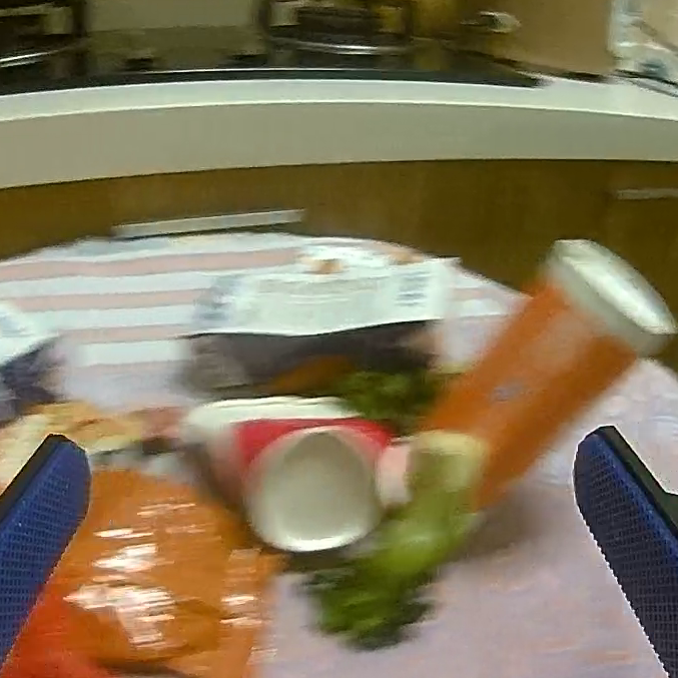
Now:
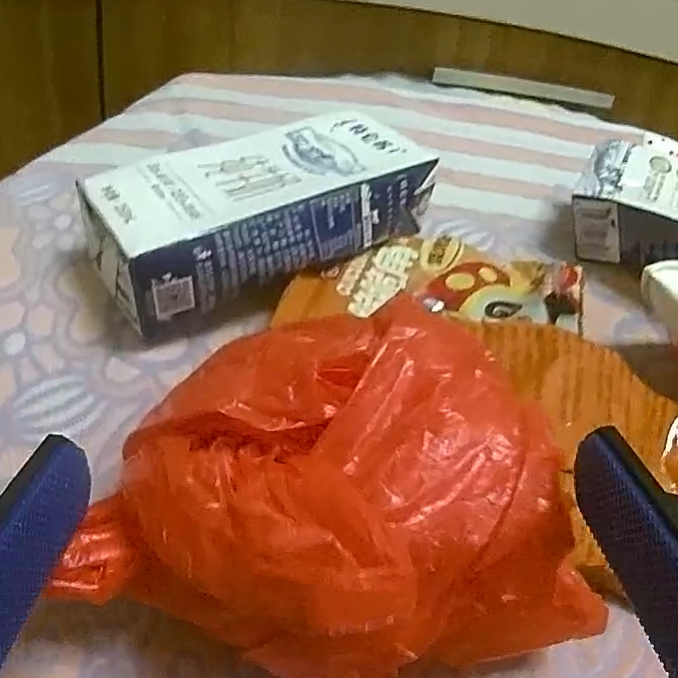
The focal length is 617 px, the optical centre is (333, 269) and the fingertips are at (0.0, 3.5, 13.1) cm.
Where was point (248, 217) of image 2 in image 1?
out of view
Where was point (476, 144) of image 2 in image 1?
[138, 297]
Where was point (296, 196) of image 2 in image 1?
out of view
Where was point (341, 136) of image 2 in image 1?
out of view
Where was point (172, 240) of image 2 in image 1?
out of view
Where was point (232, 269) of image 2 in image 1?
out of view
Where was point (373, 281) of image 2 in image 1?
[10, 448]
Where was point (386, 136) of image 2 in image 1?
[18, 322]
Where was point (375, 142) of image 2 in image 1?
[6, 330]
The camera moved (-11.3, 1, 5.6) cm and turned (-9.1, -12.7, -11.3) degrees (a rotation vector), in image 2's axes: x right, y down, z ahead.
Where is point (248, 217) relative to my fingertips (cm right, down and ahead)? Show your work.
Match in image 1: out of view, so can't triangulate
Depth by eye ~ 19.3 cm
Right of the camera = (x - centre x) * depth / focal length = (248 - 333) * 19.3 / 617 = -2.7 cm
Down from the camera = (y - centre y) * depth / focal length = (217 - 269) * 19.3 / 617 = -1.6 cm
From the fingertips = (right, down, depth) - fingertips = (-2.7, -1.6, 19.3) - (0.0, 3.5, 13.1) = (-2.7, -5.1, 6.2) cm
Is that point where the fingertips would close? no
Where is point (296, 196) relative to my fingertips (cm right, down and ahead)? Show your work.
Match in image 1: out of view, so can't triangulate
Depth by eye ~ 20.5 cm
Right of the camera = (x - centre x) * depth / focal length = (296 - 333) * 20.5 / 617 = -1.2 cm
Down from the camera = (y - centre y) * depth / focal length = (196 - 269) * 20.5 / 617 = -2.4 cm
From the fingertips = (right, down, depth) - fingertips = (-1.2, -2.4, 20.5) - (0.0, 3.5, 13.1) = (-1.2, -5.9, 7.4) cm
Is that point where the fingertips would close? no
